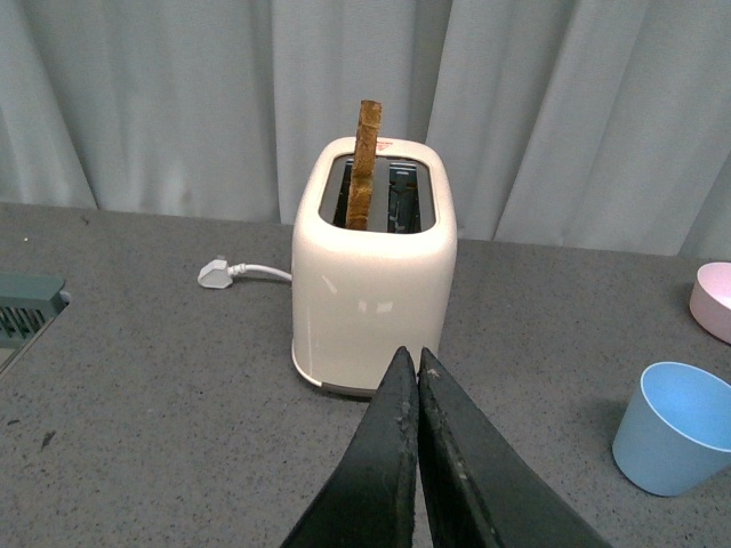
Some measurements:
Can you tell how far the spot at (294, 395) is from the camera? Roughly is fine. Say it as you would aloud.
Forty-one centimetres.
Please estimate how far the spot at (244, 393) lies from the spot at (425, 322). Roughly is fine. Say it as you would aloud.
Eighteen centimetres.
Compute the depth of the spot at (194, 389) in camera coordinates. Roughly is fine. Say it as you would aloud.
Forty-one centimetres.
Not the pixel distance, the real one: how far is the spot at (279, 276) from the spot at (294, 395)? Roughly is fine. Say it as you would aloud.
Eighteen centimetres.
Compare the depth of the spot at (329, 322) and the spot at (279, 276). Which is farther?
The spot at (279, 276).
